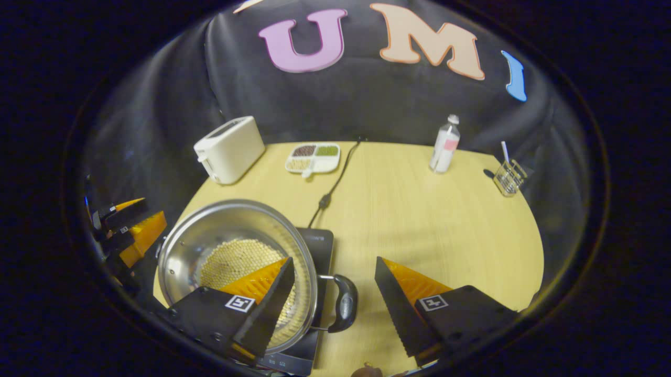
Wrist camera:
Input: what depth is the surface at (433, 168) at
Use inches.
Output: 17.0 inches
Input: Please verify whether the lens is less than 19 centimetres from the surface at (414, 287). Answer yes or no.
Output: yes
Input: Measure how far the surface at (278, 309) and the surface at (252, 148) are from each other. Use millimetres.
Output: 516 millimetres
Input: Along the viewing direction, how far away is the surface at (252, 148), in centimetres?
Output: 47.4 centimetres
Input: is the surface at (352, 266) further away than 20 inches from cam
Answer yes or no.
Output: no
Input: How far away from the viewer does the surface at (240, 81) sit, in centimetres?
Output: 41.9 centimetres
